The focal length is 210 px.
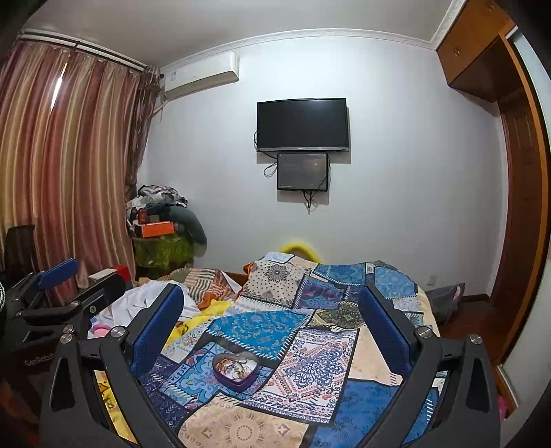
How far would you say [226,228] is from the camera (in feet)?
6.223

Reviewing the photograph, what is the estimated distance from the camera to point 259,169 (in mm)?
1719

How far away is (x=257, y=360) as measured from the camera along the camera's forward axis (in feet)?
1.292

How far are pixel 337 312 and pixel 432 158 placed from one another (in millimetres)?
1513

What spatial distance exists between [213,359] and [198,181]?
1771 mm

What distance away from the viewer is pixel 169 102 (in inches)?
74.17

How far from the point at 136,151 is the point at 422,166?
8.834ft

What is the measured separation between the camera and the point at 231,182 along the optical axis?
71.21 inches

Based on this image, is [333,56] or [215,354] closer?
[215,354]

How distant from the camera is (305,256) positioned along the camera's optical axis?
1708 millimetres

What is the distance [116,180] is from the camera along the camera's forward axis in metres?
1.584

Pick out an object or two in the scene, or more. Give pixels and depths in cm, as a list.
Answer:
- purple heart-shaped tin (235, 369): 36.9 cm
- patchwork bedspread (310, 365): 35.9 cm

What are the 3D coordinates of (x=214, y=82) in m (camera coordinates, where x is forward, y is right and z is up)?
(1.656, -0.523, 1.407)

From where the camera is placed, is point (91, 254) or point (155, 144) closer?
point (91, 254)

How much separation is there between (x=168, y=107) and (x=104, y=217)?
1.366 m

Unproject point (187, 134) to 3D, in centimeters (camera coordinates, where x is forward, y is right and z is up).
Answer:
(187.2, -81.4, 93.8)

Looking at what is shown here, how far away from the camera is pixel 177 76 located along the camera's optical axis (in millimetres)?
1648
